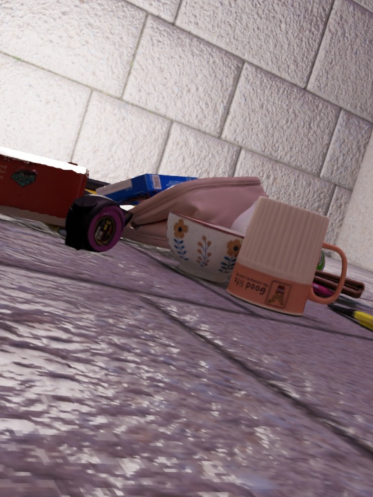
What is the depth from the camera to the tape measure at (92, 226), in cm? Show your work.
Edges: (64, 222), (127, 222)
Physical span parallel to the image plane: about 6.2 cm
Span in pixels = 127 - 64 = 63 px
Focal length: about 630 px
Distance from the camera = focal length * physical span / span in pixels = 630 * 6.2 / 63 = 62.0 cm
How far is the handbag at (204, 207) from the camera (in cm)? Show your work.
Edges: (122, 236), (263, 188)
Physical span parallel to the image plane: about 21.9 cm
Span in pixels = sqrt((263 - 122)^2 + (236 - 188)^2) = 149 px
Distance from the camera = focal length * physical span / span in pixels = 630 * 21.9 / 149 = 92.6 cm
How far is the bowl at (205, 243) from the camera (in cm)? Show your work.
Edges: (166, 230), (239, 251)
Physical span parallel to the image plane: about 8.7 cm
Span in pixels = sqrt((239 - 166)^2 + (251 - 230)^2) = 76 px
Distance from the camera = focal length * physical span / span in pixels = 630 * 8.7 / 76 = 72.1 cm
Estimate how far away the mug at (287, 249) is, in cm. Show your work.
Edges: (242, 244), (346, 278)
Physical span parallel to the image plane: about 11.4 cm
Span in pixels = sqrt((346 - 242)^2 + (278 - 244)^2) = 109 px
Distance from the camera = focal length * physical span / span in pixels = 630 * 11.4 / 109 = 65.9 cm
